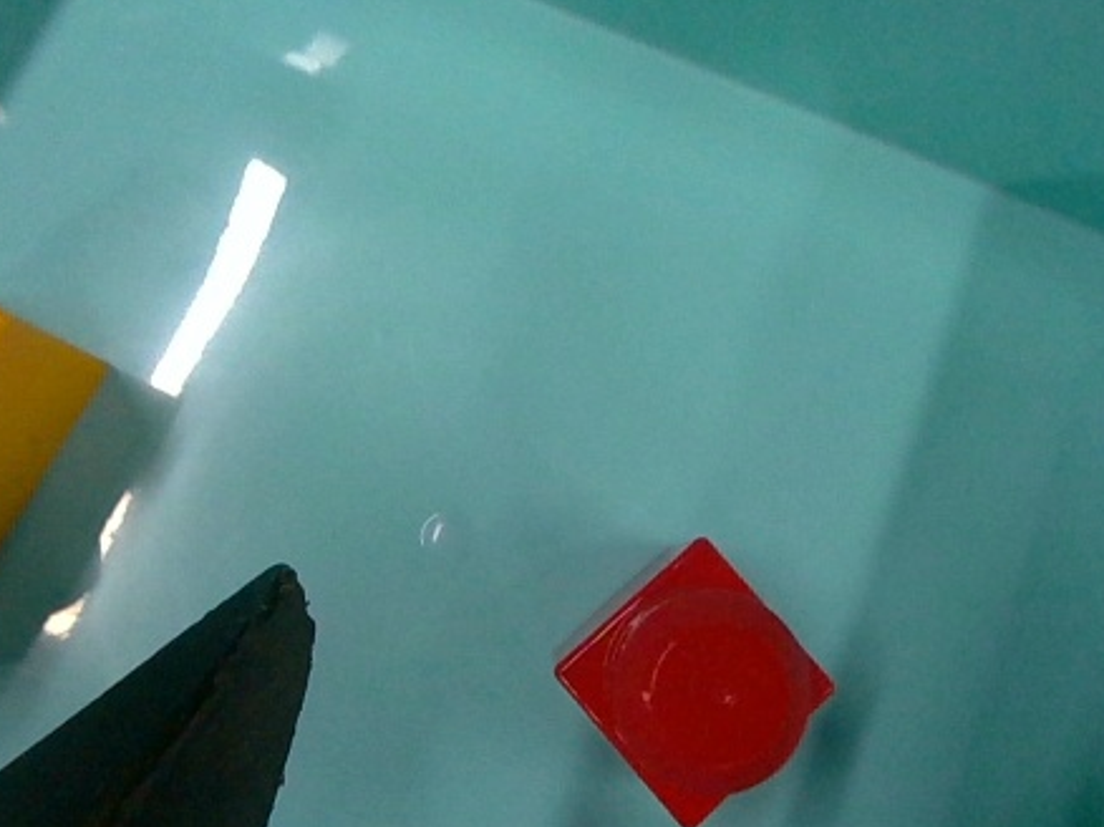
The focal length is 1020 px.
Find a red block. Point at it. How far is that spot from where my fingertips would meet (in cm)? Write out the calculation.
Where the fingertips would meet: at (711, 622), depth ≈ 10.1 cm
Red block: at (694, 682), depth ≈ 13.0 cm
Ahead = object depth - fingertip depth = 13.0 - 10.1 = 2.9 cm
Right of the fingertips ≈ 0.0 cm
Down from the fingertips ≈ 1.4 cm
Total distance = √(ahead² + right² + down²) = √(2.9² + 0.0² + 1.4²) = 3.2 cm
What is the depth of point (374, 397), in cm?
18.9
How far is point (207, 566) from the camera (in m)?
0.18
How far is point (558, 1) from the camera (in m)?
0.20
